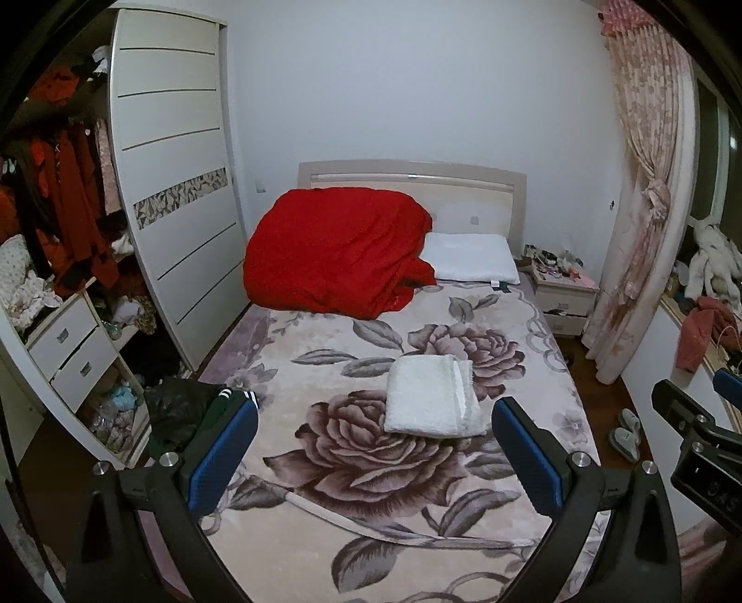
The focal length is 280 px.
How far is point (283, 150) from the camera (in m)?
1.51
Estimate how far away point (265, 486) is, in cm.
58.4
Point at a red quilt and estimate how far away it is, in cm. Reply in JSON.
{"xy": [339, 251], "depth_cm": 117.6}
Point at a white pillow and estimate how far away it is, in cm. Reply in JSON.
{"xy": [471, 265], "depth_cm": 137.8}
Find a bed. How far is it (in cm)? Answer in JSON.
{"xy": [288, 538], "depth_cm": 47.9}
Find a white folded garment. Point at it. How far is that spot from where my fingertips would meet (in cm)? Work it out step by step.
Where the fingertips would meet: pixel (370, 389), depth: about 13.1 cm
White folded garment: pixel (431, 397), depth: about 75.0 cm
Forward = object depth - fingertip depth = 75.0 - 13.1 = 61.9 cm
Right of the fingertips: about 16.9 cm
Down from the fingertips: about 19.2 cm
Straight-line distance = sqrt(forward^2 + right^2 + down^2) = sqrt(61.9^2 + 16.9^2 + 19.2^2) = 67.0 cm
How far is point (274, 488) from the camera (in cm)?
58.2
